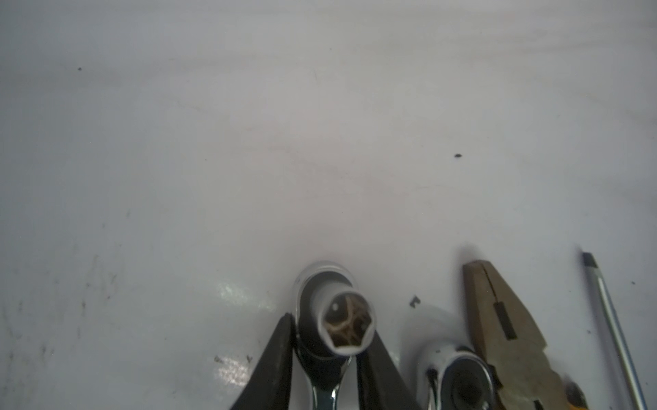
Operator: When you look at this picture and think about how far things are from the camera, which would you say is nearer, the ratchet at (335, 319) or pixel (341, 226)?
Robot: the ratchet at (335, 319)
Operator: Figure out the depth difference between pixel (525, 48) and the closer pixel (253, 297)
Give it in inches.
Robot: 0.8 inches
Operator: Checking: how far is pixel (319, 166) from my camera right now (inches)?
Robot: 4.5 inches
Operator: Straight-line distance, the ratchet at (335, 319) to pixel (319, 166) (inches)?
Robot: 2.7 inches
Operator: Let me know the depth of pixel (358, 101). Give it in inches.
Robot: 4.7 inches
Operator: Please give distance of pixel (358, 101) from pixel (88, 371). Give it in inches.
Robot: 6.7 inches
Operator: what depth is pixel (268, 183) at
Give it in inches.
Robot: 4.5 inches
